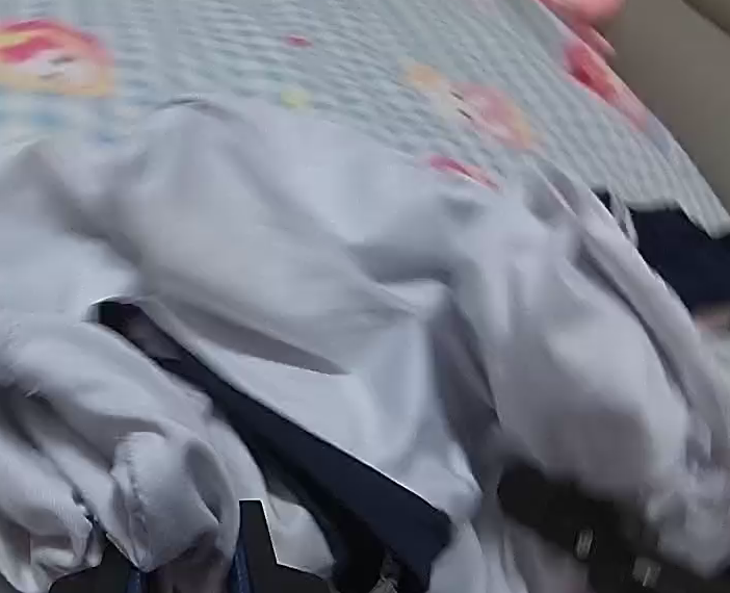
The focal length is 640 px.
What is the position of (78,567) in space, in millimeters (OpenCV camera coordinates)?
(-46, 46, 92)

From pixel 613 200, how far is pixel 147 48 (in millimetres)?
366

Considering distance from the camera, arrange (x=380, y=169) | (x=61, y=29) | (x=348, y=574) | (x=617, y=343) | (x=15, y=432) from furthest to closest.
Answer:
1. (x=61, y=29)
2. (x=380, y=169)
3. (x=617, y=343)
4. (x=348, y=574)
5. (x=15, y=432)

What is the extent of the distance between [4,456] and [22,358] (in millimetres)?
18

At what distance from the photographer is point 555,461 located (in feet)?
0.50

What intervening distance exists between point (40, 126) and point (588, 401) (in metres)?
0.25

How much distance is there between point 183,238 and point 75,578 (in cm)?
8.0

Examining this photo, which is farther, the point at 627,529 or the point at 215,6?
the point at 215,6

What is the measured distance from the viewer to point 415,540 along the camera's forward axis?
12.6 cm

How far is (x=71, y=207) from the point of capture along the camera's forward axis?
0.14m

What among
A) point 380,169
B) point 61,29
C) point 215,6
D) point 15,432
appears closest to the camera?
point 15,432

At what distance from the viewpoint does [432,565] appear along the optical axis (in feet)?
0.41

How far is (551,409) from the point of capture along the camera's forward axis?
148mm

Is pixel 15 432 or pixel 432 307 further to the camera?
pixel 432 307

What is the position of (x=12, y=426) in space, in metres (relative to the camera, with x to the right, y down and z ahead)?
(-0.063, 0.023, 0.101)

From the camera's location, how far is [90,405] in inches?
3.90

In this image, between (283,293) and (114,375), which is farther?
(283,293)

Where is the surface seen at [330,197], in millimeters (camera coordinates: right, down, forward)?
(-9, -26, 166)

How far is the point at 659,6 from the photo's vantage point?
38.97 inches

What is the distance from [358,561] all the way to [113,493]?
5.4cm

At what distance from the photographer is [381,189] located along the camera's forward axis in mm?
172

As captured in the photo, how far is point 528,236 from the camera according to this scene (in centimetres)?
16.5

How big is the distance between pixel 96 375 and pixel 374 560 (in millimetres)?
67
